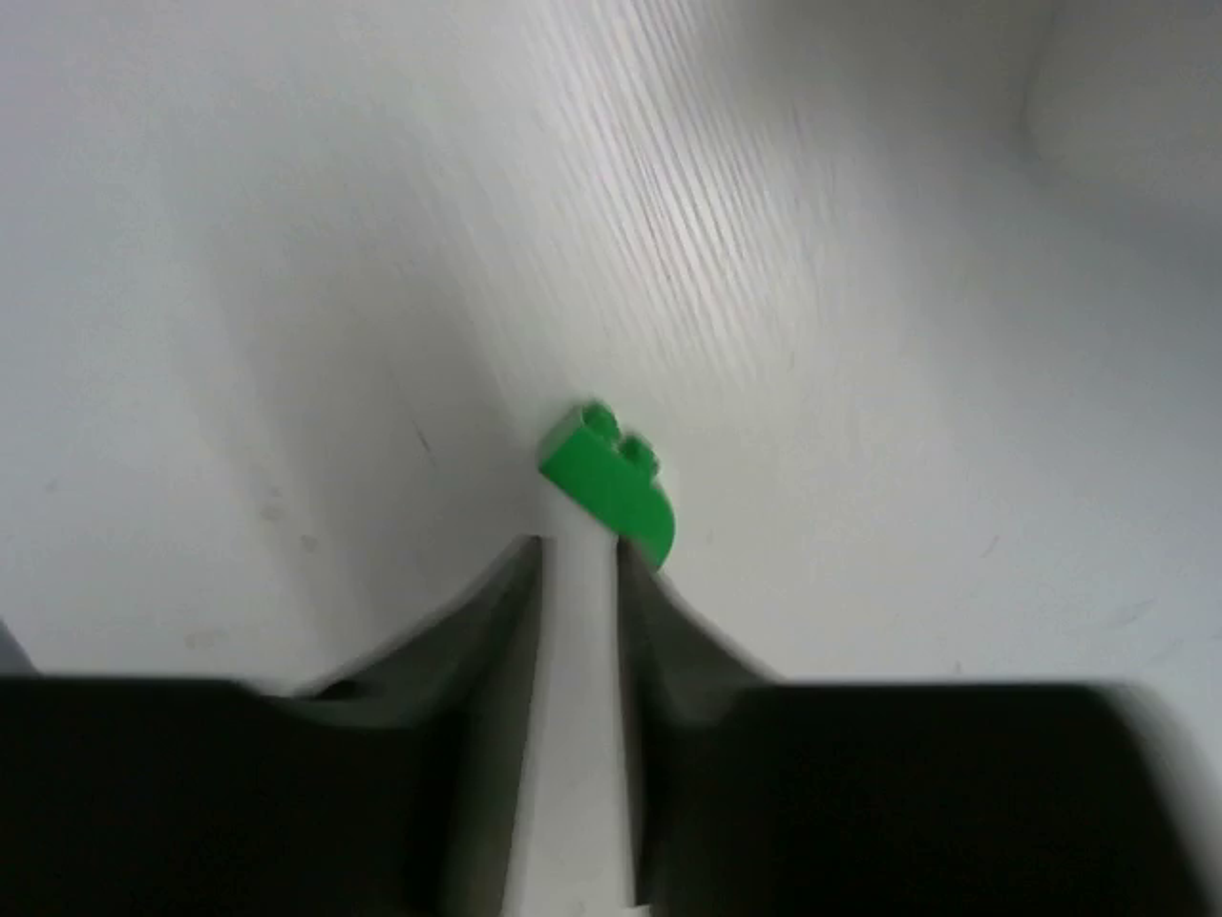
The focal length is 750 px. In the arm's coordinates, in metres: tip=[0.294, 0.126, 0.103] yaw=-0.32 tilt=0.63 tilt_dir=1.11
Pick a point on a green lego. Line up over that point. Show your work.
Green lego: at (604, 469)
Spot straight below the gripper: (567, 474)
Gap right in the picture ≈ 0.010 m
Gap up in the picture ≈ 0.001 m
Picture right, in the arm's axes = (cos(yaw), sin(yaw)) = (cos(-0.32), sin(-0.32)) = (0.949, -0.315)
Picture up, in the arm's axes = (-sin(yaw), cos(yaw)) = (0.315, 0.949)
Move = gap right · picture right + gap up · picture up = 0.010 · (0.949, -0.315) + 0.001 · (0.315, 0.949) = (0.010, -0.002) m
Goal = tip + move = (0.294, 0.126) + (0.010, -0.002) = (0.304, 0.124) m
Distance to move = √(0.010² + (-0.002)²) = 0.010 m
Lined up before moving (within 0.02 m)? 0.010 < 0.02, so yes
